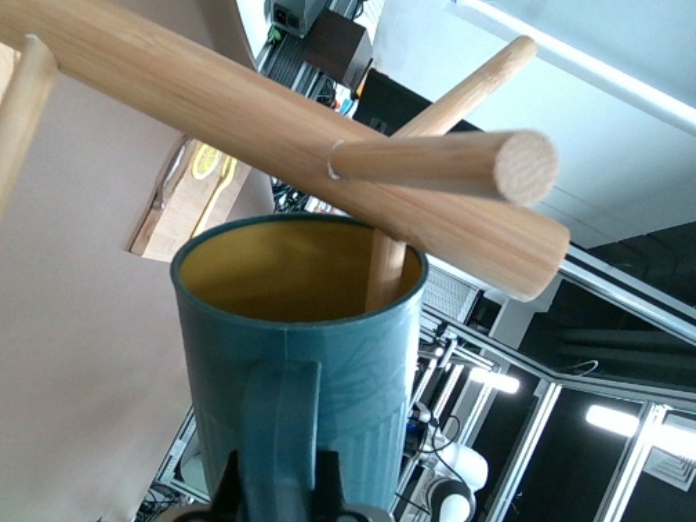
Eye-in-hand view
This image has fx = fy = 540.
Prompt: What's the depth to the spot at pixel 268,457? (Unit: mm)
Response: 122 mm

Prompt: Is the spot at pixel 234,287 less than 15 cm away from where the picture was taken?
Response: no

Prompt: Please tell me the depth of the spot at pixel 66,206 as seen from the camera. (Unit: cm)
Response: 46.0 cm

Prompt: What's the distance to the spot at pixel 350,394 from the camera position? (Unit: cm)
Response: 14.4 cm

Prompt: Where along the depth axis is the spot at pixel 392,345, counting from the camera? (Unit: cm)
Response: 14.7 cm

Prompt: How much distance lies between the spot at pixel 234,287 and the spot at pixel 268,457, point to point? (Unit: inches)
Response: 3.2 in

